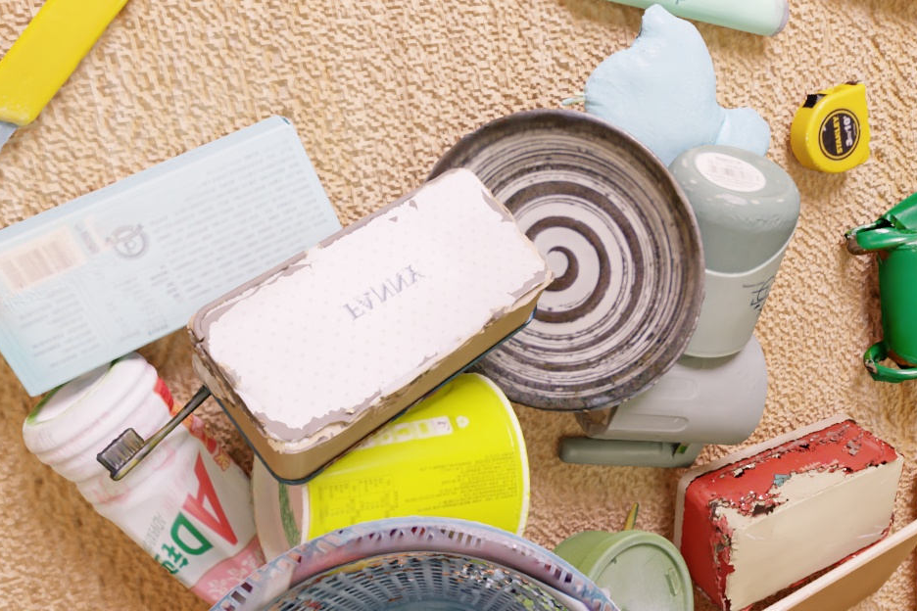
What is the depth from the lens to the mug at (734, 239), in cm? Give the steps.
Edge pixels: (723, 145), (739, 351)
Physical size parallel to the image plane ≈ 12.7 cm
Size in the image = sqrt((739 - 723)^2 + (351 - 145)^2) = 207 px
Focal length ≈ 900 px
Distance from the camera = focal length * physical size / size in the image = 900 * 12.7 / 207 = 55.2 cm
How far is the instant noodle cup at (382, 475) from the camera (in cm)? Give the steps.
Edge pixels: (251, 479), (526, 449)
Physical size parallel to the image plane ≈ 15.2 cm
Size in the image = sqrt((526 - 251)^2 + (479 - 449)^2) = 277 px
Distance from the camera = focal length * physical size / size in the image = 900 * 15.2 / 277 = 49.4 cm
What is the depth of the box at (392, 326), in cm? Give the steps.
Edge pixels: (228, 416), (512, 215)
Physical size parallel to the image plane ≈ 17.5 cm
Size in the image = sqrt((512 - 228)^2 + (416 - 215)^2) = 348 px
Distance from the camera = focal length * physical size / size in the image = 900 * 17.5 / 348 = 45.3 cm
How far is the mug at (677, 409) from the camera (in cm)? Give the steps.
Edge pixels: (562, 460), (766, 369)
Physical size parallel to the image plane ≈ 14.8 cm
Size in the image = sqrt((766 - 562)^2 + (460 - 369)^2) = 223 px
Distance from the camera = focal length * physical size / size in the image = 900 * 14.8 / 223 = 59.7 cm
